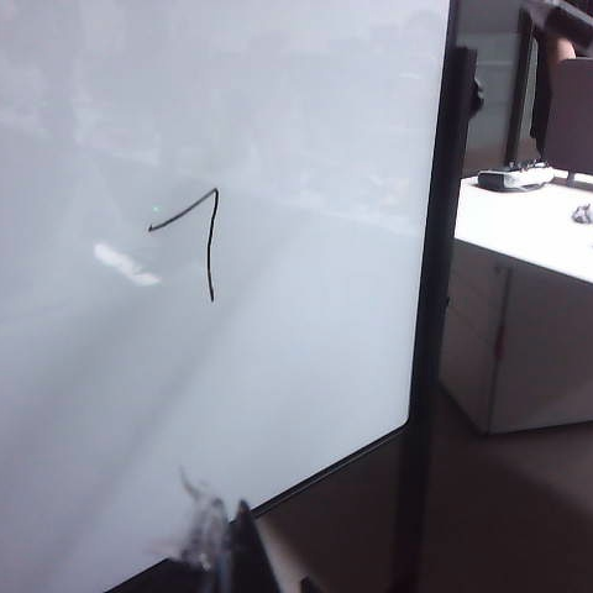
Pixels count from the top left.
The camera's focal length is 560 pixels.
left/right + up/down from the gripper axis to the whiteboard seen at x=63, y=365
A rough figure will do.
0.16 m left, then 0.18 m down
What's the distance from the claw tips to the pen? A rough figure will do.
approx. 0.33 m
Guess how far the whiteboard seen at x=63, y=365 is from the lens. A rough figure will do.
approx. 0.44 m
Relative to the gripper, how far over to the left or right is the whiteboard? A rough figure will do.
0.16 m left
